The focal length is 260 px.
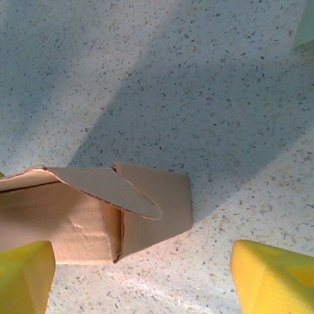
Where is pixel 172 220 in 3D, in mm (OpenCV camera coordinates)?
(9, 39, 156)

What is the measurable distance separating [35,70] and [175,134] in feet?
0.643

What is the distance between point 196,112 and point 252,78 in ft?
0.154

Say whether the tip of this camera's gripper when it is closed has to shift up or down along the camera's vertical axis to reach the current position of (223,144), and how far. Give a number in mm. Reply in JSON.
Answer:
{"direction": "up", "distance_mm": 45}

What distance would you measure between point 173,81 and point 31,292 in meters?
0.185

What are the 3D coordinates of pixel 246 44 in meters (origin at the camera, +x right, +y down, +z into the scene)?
(0.067, -0.085, 0.197)

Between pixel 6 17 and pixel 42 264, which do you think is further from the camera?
pixel 6 17

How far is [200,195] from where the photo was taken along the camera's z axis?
0.646 ft

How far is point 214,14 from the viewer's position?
21.0 centimetres

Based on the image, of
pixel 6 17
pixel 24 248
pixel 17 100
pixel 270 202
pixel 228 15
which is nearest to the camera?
pixel 24 248

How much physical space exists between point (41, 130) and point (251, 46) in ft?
0.718

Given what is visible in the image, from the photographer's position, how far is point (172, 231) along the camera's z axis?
155mm

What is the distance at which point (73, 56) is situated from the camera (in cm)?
26.7

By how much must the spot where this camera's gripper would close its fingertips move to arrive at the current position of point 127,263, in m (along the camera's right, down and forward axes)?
(-0.020, 0.055, 0.121)

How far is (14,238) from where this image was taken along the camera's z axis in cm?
11.3

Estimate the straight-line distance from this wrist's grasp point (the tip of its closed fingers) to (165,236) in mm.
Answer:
53

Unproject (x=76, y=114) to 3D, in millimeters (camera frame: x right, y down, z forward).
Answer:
(-82, -43, 256)

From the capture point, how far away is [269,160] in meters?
0.181

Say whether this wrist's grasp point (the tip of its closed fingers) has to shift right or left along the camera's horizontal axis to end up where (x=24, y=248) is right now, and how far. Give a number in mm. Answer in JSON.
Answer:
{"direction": "left", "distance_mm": 39}

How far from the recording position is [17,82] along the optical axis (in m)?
0.301

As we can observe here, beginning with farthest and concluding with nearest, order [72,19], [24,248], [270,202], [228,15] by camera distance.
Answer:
1. [72,19]
2. [228,15]
3. [270,202]
4. [24,248]

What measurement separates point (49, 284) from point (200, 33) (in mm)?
206

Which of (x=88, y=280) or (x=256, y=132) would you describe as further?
(x=88, y=280)

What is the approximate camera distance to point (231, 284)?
18.0 centimetres

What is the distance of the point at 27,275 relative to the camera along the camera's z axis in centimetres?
7.1

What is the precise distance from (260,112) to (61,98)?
0.640 feet

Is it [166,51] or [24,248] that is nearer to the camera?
[24,248]
